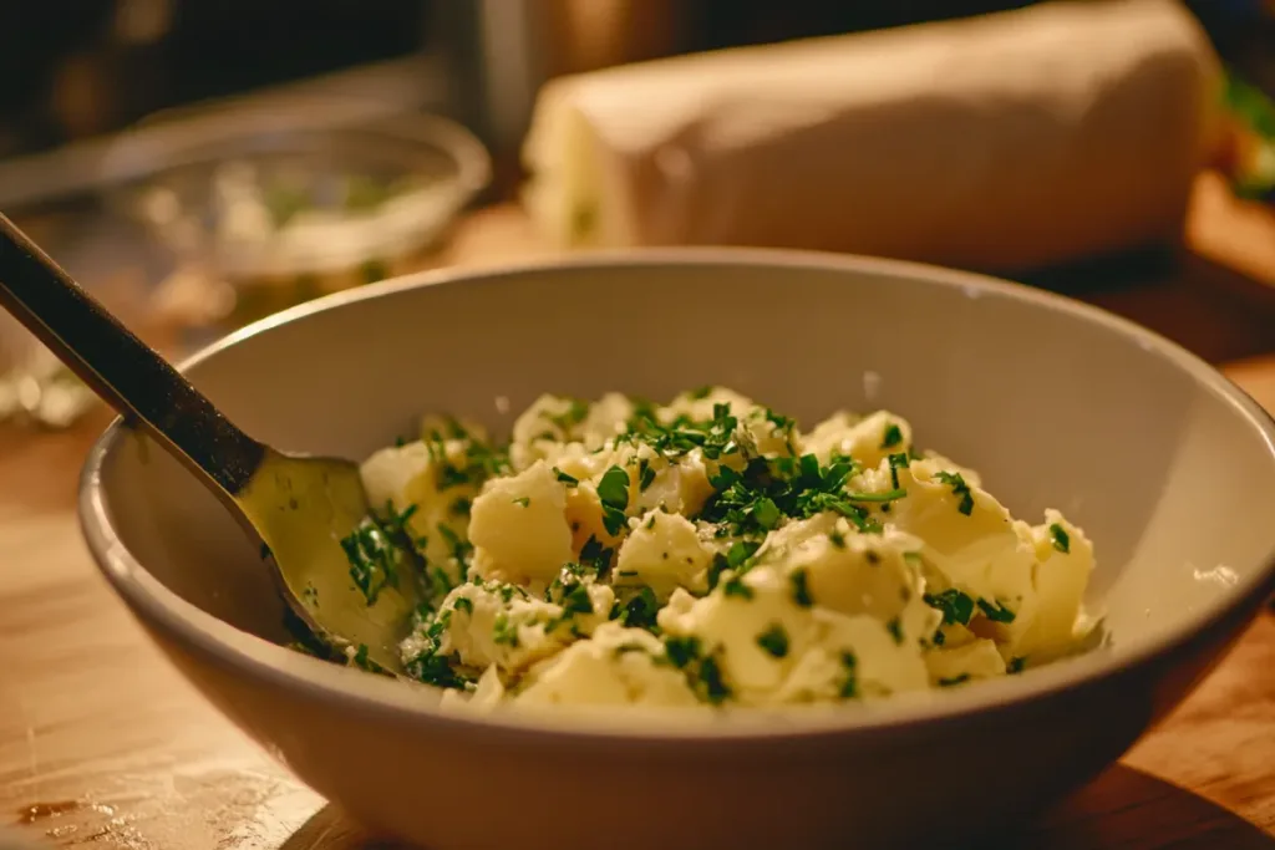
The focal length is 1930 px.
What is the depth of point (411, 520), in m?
0.345
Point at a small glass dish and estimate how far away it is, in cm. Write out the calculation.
Pixel: (293, 203)
Edges: (116, 210), (487, 179)
Size in pixels = sqrt((487 - 116)^2 + (210 - 179)^2) = 372 px
Real size: about 11.2 cm
Distance = focal length * real size / size in pixels = 1930 * 11.2 / 372 = 58.1 cm
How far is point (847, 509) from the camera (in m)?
0.307
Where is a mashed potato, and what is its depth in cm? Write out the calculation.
Pixel: (709, 561)
Edges: (352, 540), (1086, 581)
Size in pixels = sqrt((1086 - 352)^2 + (581 - 540)^2) = 735 px
Real size: about 11.8 cm
Distance = focal length * real size / size in pixels = 1930 * 11.8 / 735 = 31.0 cm
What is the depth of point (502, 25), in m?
0.679
